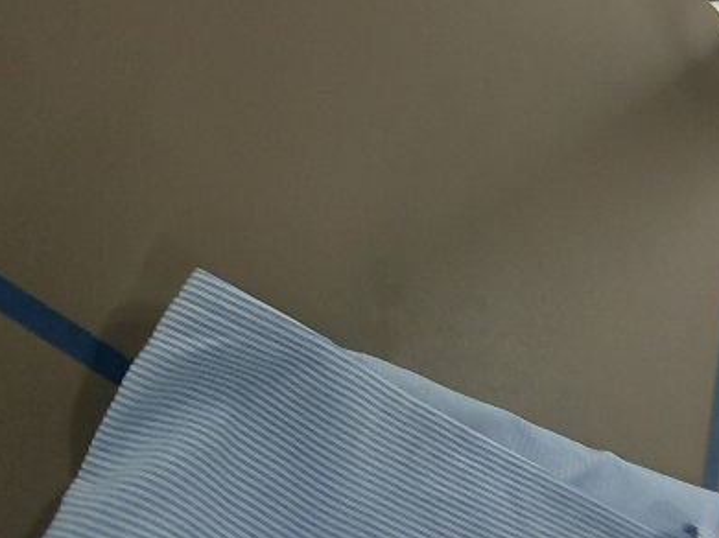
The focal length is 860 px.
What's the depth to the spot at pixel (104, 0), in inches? 13.3 inches
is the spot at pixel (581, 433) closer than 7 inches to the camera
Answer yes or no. no
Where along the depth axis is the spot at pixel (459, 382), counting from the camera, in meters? 0.356 meters
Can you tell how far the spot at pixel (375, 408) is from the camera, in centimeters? 32.1 centimeters
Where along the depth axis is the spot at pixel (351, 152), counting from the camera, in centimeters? 36.8 centimeters
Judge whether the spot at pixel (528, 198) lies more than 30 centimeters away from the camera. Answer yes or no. yes
